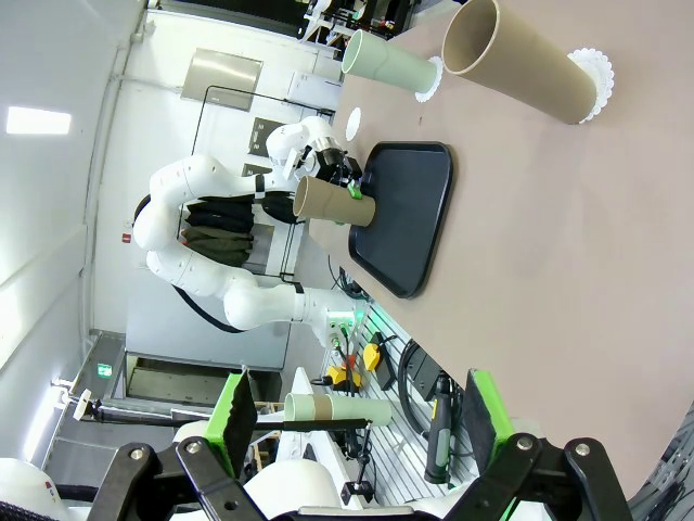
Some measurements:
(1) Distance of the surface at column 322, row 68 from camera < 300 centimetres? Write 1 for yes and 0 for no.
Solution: 0
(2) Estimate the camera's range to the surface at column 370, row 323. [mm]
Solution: 1086 millimetres
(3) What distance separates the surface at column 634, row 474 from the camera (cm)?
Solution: 24.3 centimetres
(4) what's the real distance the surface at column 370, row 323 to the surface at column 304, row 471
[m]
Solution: 0.663 metres
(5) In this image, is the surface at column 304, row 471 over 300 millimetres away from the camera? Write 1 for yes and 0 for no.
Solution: 1
